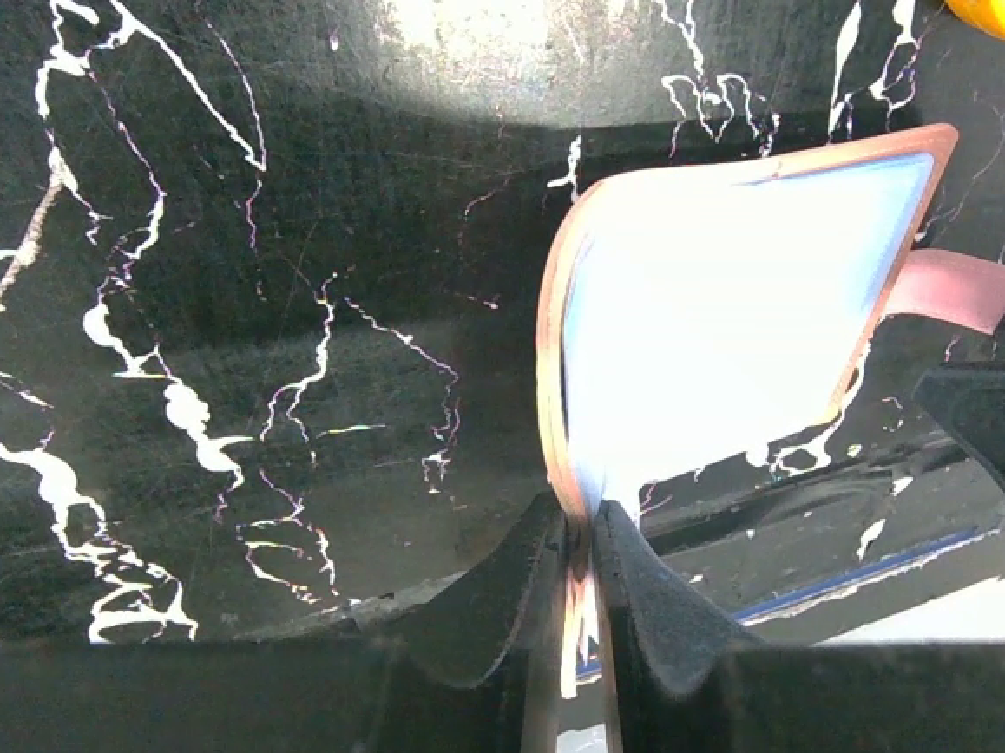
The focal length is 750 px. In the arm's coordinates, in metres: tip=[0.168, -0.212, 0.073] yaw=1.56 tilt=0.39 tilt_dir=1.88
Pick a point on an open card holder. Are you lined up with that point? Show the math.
Open card holder: pixel (735, 311)
Where the gripper would land: (495, 347)
Offset right in the image ≈ 0.062 m
Offset up in the image ≈ 0.003 m
Image right, in the arm's axes = (cos(yaw), sin(yaw)) = (cos(1.56), sin(1.56)) = (0.011, 1.000)
Image up, in the arm's axes = (-sin(yaw), cos(yaw)) = (-1.000, 0.011)
Move = offset right * image right + offset up * image up = 0.062 * (0.011, 1.000) + 0.003 * (-1.000, 0.011) = (-0.002, 0.062) m
Goal = tip + move = (0.168, -0.212) + (-0.002, 0.062) = (0.166, -0.150) m
Length of the move = sqrt((-0.002)^2 + 0.062^2) = 0.062 m
Lined up (within 0.02 m)? 0.062 >= 0.02, so no
